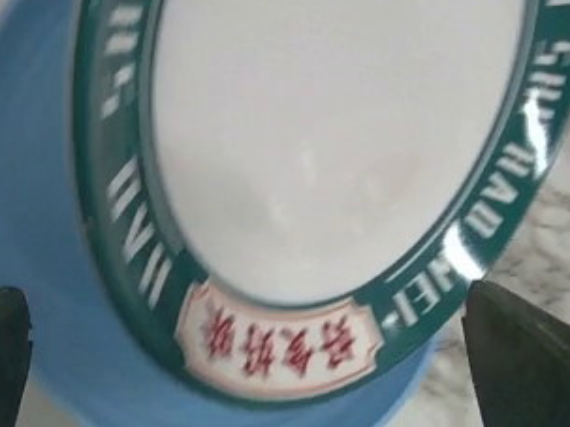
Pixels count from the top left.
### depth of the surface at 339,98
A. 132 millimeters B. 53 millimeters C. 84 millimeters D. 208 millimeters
D. 208 millimeters

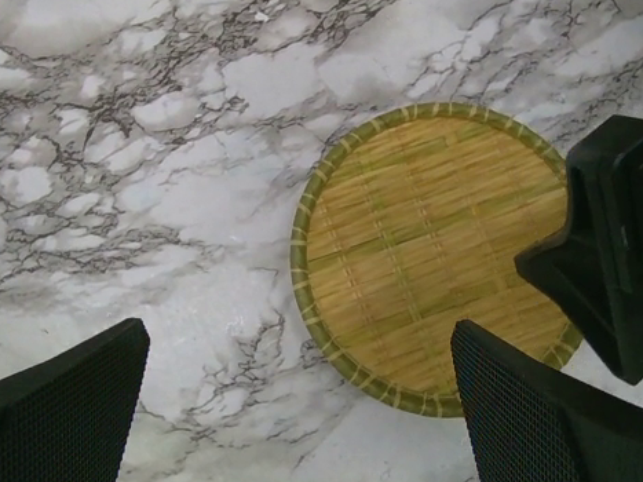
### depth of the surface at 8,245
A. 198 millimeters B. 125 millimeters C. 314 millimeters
C. 314 millimeters

